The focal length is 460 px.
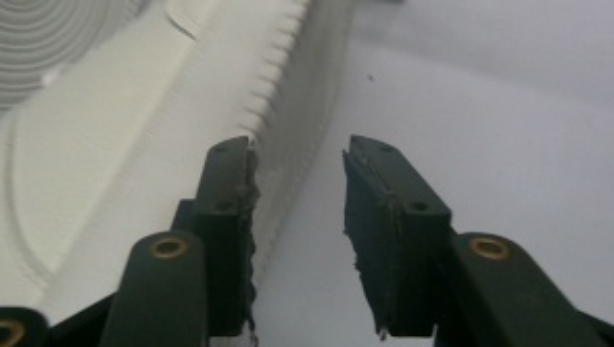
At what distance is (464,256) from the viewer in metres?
0.07

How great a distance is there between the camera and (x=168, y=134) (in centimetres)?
12.4

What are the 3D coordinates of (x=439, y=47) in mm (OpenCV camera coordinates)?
(73, -71, 259)

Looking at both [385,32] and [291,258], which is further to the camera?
[385,32]

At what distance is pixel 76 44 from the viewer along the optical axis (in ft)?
0.75

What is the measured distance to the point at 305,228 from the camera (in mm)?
211

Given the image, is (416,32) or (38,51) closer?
(38,51)

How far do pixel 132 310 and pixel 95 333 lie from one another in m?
0.01

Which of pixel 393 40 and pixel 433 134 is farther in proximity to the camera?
pixel 393 40

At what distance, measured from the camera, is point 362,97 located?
24.4 centimetres

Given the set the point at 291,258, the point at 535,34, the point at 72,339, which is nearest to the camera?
the point at 72,339

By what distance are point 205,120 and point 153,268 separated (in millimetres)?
65

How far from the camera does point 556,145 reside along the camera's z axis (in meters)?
0.23

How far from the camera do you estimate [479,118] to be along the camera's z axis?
0.24 meters

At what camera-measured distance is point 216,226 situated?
0.242ft

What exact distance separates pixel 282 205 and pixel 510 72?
14.8cm

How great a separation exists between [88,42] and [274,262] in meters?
0.16

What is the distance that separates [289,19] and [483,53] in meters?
0.17

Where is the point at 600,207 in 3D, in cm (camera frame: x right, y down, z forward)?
(12.8, 1.5, 21.4)

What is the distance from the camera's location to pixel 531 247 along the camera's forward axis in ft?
0.68

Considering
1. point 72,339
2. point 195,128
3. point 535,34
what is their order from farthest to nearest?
1. point 535,34
2. point 195,128
3. point 72,339

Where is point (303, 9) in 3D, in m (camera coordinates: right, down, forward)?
(-0.001, -0.046, 0.125)

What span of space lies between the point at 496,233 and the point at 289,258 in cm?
9.1
